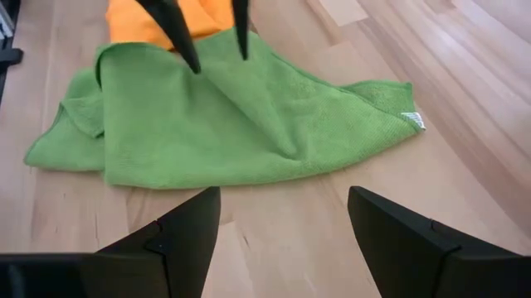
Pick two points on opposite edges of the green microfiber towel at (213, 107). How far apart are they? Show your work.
Actual size ~ 38.5 cm
Endpoints: (54, 118), (411, 94)
Apparent size = sqrt((411 - 54)**2 + (118 - 94)**2) = 358 px
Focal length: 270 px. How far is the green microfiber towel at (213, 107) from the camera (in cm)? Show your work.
Distance from the camera = focal length * actual size / apparent size = 270 * 38.5 / 358 = 29.0 cm
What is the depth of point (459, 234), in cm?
6.7
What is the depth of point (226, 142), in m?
0.27
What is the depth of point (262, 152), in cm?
25.6
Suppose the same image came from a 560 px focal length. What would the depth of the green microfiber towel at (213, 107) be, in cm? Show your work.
Distance from the camera = focal length * actual size / apparent size = 560 * 38.5 / 358 = 60.2 cm
